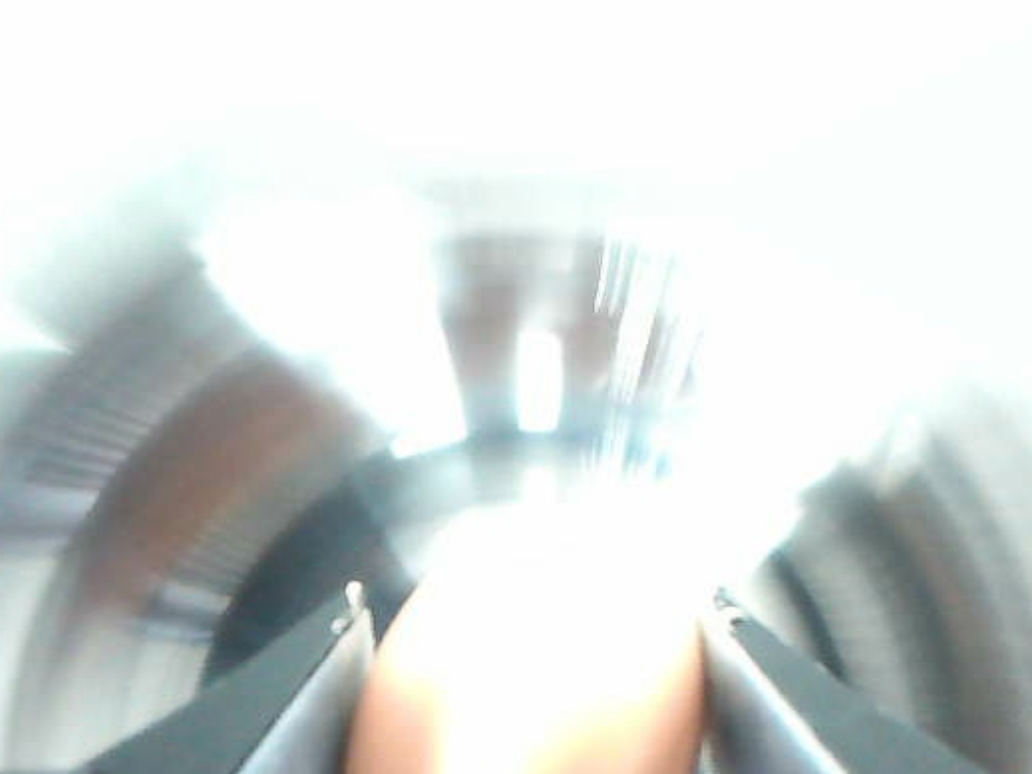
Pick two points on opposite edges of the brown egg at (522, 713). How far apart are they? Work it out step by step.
Physical size ~ 4.2 cm
Endpoints: (356, 713), (700, 713)
Apparent size = 700 - 356 = 344 px
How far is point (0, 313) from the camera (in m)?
0.184
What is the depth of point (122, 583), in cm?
20.4
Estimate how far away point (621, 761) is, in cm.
9.7
